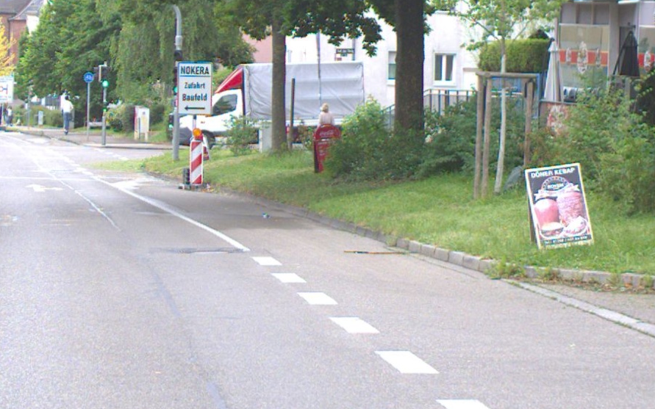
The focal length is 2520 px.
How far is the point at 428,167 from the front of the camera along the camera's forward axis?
148ft

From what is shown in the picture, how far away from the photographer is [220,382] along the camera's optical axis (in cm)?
1518

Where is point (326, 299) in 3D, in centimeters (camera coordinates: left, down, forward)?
(1, 83, 2216)

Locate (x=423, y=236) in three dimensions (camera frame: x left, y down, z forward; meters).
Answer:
(-1.19, 0.39, 31.70)

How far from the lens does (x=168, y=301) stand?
853 inches

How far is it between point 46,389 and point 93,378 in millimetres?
588

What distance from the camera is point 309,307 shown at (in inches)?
839

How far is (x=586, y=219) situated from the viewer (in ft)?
83.9

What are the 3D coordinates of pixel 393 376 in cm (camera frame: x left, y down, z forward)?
(-41, 105, 1562)

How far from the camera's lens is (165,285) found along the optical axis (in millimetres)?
23783

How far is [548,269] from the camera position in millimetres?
24619

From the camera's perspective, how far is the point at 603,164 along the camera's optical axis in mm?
31183

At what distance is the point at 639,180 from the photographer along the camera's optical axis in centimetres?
2987

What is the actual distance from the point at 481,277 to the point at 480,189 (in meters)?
13.9
